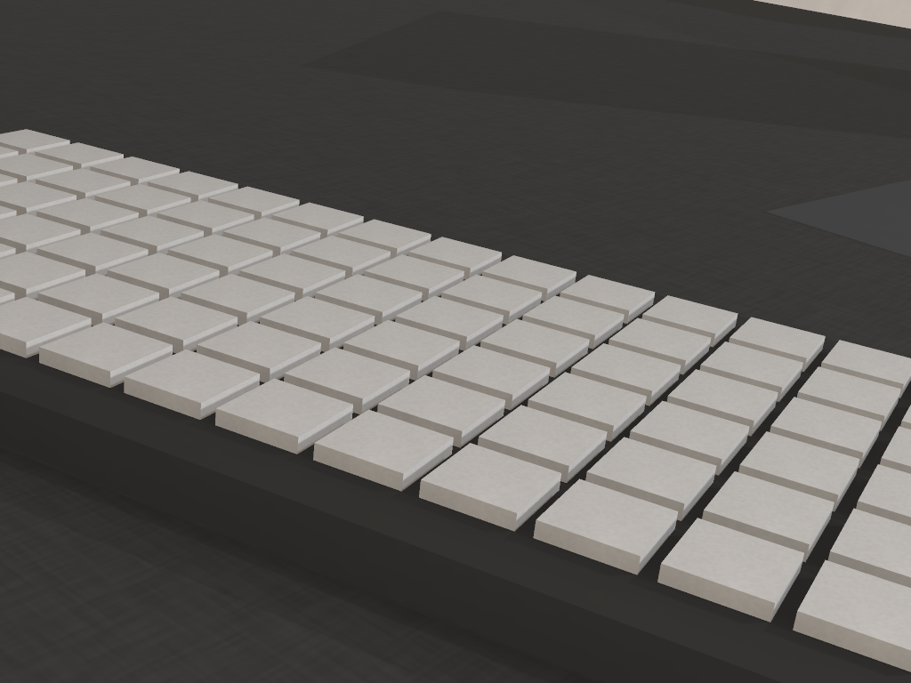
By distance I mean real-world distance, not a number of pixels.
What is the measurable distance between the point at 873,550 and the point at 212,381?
10.8 centimetres

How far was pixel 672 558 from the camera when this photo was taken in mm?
180

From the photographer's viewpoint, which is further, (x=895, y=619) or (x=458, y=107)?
(x=458, y=107)

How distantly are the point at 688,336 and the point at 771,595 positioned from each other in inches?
3.80

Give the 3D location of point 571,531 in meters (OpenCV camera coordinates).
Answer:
(0.016, 0.027, 0.184)

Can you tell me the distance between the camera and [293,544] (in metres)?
0.197

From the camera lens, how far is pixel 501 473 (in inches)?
7.81

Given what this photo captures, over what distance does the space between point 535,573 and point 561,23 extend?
69.1 centimetres

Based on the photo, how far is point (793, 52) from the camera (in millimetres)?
817

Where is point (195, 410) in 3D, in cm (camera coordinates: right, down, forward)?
(-4.2, 1.1, 21.1)

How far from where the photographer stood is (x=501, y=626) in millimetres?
182

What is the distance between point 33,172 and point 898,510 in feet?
0.732

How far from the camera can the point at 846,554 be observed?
18.6 cm

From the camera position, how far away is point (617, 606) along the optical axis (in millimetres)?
174

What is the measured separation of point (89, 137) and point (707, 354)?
0.250m

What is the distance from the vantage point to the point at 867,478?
0.713ft

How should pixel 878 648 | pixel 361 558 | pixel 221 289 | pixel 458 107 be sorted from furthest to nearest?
pixel 458 107, pixel 221 289, pixel 361 558, pixel 878 648

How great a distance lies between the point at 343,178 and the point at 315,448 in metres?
0.226

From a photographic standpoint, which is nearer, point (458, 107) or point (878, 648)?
point (878, 648)

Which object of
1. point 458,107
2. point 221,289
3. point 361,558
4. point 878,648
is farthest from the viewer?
point 458,107

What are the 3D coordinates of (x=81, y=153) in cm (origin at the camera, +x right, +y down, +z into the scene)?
(-9.9, -5.0, 34.6)

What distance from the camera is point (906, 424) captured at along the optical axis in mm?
234

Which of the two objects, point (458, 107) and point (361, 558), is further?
point (458, 107)
